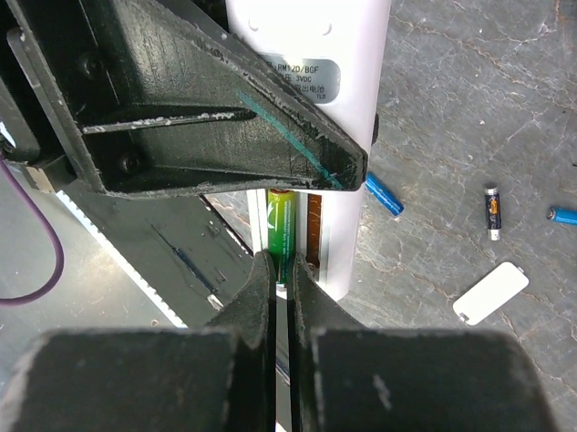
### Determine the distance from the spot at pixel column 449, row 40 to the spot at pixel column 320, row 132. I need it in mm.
The distance is about 217 mm.

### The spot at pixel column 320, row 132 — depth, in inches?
It's roughly 3.7 in from the lens.

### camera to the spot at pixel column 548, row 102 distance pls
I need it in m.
Its depth is about 0.251 m.

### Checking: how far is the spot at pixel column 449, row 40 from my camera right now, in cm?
Depth: 25.3 cm.

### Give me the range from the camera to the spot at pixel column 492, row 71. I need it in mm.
Roughly 253 mm from the viewpoint.

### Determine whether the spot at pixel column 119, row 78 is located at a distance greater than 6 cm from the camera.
Yes.

